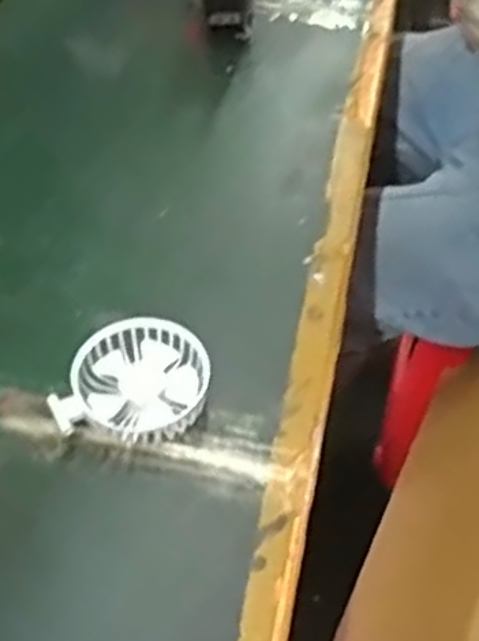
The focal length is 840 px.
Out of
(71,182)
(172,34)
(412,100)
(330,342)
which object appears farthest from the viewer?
(412,100)

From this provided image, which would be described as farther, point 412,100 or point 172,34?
point 412,100

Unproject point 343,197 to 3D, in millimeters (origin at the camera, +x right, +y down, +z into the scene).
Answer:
(85, -100, 683)

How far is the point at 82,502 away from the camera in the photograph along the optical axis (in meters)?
0.541

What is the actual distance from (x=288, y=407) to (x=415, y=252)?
0.342 meters

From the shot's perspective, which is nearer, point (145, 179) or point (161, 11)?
point (145, 179)

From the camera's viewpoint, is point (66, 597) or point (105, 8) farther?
point (105, 8)

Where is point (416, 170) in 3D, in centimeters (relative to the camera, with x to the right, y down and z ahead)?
(21.5, -18.2, 101.6)

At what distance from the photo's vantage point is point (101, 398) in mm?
556

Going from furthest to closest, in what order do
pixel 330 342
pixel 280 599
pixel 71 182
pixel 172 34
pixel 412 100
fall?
pixel 412 100
pixel 172 34
pixel 71 182
pixel 330 342
pixel 280 599

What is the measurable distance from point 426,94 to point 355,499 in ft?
1.932

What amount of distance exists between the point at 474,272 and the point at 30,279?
0.445 m

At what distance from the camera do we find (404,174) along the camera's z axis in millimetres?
1027

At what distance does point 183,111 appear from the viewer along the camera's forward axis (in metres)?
0.770

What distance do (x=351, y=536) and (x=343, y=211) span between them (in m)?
0.673

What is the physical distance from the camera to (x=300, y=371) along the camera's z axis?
581 millimetres

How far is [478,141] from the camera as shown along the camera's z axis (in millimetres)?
910

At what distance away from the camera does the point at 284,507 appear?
52.9cm

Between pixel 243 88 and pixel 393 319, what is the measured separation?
0.926ft

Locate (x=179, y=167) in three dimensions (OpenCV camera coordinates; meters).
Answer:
(-0.052, -0.134, 0.736)

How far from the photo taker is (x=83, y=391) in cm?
55.6

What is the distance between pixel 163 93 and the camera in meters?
0.771

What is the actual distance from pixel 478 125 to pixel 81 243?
479mm
